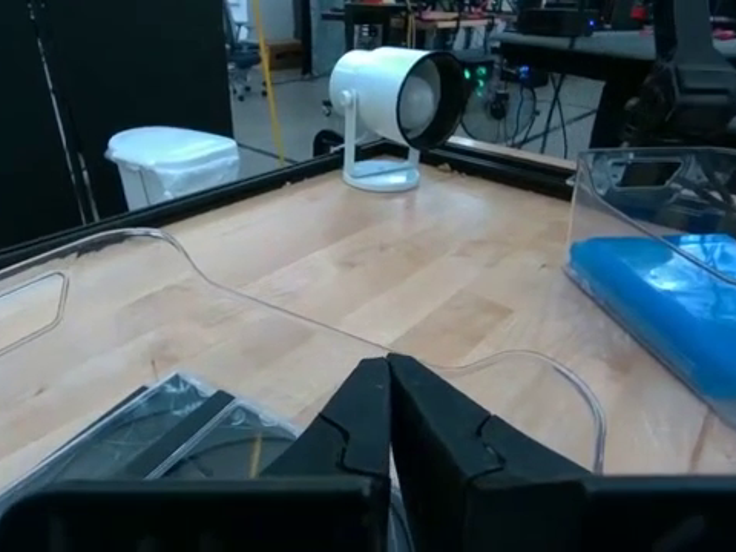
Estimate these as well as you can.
In this picture, how far from the camera is the spot at pixel [287, 89], in meters?
Answer:
4.80 m
camera to the spot at pixel [646, 281] distance pls
In meters, please.
Answer:
0.39 m
Work out how far the spot at pixel [203, 74] is from the camera's viewpoint. In meters, please.
Answer:
2.26 m
In this image, which is closer: the spot at pixel [206, 40] or the spot at pixel [351, 330]?
Answer:
the spot at pixel [351, 330]
how far away is the spot at pixel [497, 381] from the camera in this shot
In meters, please.
Answer:
0.35 m
distance from camera to the spot at pixel [175, 78], in meters?
Answer:
2.14 m
If I drew a straight line from the spot at pixel [203, 74] to the spot at pixel [206, 40], how long would it be, in meters?
Answer:
0.15 m
